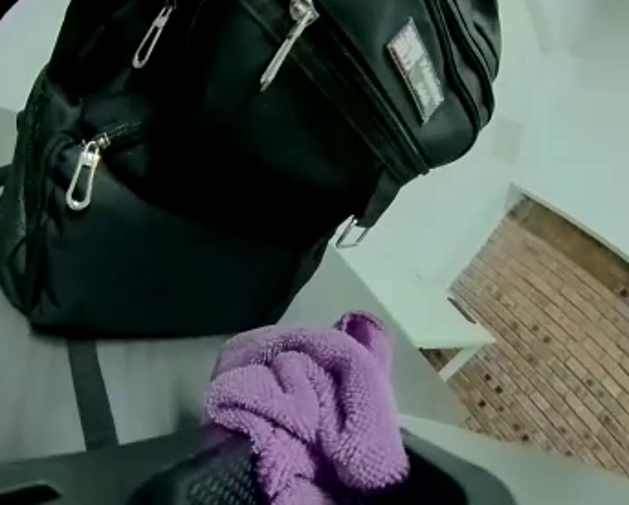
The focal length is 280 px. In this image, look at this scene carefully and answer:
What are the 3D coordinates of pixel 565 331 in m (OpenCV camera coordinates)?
(1.187, 0.349, 0.992)

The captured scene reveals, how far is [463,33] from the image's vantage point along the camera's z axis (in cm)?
16.8

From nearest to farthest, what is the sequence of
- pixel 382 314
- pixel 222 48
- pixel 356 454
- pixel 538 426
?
pixel 356 454
pixel 222 48
pixel 382 314
pixel 538 426

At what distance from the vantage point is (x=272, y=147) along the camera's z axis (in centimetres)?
14.8

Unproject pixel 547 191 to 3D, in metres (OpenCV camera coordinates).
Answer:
(1.148, -0.326, 1.120)

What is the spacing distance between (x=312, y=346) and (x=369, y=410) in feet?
0.096

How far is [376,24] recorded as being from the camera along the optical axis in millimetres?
116

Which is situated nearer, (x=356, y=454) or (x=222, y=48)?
(x=356, y=454)

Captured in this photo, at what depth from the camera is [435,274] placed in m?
1.418

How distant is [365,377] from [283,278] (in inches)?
8.41

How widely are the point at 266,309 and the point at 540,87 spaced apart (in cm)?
169.4

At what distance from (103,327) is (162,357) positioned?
0.065 m

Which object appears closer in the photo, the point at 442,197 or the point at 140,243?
the point at 140,243

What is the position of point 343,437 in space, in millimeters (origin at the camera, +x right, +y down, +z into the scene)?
(8, 52, 67)

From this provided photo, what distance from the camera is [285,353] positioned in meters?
0.092

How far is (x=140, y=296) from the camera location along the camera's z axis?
19.5 cm

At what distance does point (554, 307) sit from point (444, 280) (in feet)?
1.963

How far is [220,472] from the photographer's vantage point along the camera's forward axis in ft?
0.191

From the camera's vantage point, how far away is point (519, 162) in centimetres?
121.9

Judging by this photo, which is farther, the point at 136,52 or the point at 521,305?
the point at 521,305

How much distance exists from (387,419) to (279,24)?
0.520 feet

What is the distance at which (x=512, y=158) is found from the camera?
3.952 feet

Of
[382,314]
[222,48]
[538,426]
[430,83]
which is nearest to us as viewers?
[222,48]
